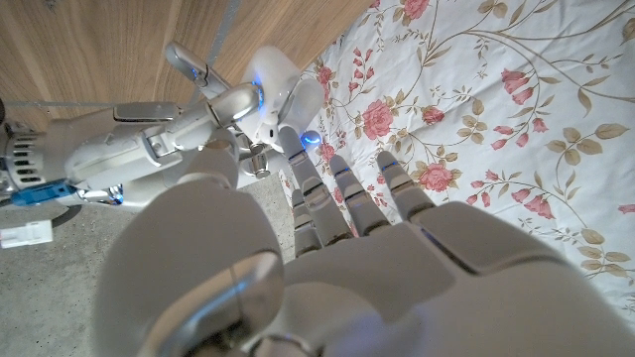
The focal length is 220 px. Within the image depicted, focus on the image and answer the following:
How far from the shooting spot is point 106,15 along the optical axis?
0.31 m

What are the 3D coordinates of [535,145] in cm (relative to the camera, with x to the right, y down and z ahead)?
(34.8, -5.5, 34.5)

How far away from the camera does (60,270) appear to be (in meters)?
0.57

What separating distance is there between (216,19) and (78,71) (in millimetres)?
259

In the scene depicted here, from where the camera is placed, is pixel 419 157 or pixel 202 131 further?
pixel 419 157

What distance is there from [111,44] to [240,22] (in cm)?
20.7

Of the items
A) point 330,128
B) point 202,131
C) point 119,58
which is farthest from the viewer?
point 330,128

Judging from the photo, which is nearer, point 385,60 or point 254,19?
point 254,19

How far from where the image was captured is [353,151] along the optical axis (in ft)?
1.97

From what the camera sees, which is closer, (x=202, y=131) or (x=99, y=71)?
(x=202, y=131)

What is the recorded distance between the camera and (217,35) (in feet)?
1.34

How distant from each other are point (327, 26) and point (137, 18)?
0.34 metres

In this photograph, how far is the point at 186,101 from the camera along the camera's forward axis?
58.9 cm

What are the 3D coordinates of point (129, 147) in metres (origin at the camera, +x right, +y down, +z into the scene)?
(-0.140, -0.025, 0.169)

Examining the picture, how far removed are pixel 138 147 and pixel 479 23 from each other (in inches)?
19.39

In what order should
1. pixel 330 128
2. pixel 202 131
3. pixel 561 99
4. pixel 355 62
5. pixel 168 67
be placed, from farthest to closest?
pixel 330 128
pixel 355 62
pixel 168 67
pixel 561 99
pixel 202 131

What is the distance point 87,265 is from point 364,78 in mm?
853

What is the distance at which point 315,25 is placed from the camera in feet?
1.52

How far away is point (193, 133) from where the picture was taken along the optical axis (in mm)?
165

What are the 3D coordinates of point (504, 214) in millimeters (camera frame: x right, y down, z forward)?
(343, 51, 394)

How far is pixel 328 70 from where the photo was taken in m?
0.60

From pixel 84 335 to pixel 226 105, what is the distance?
30.81 inches

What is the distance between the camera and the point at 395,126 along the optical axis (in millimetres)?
505
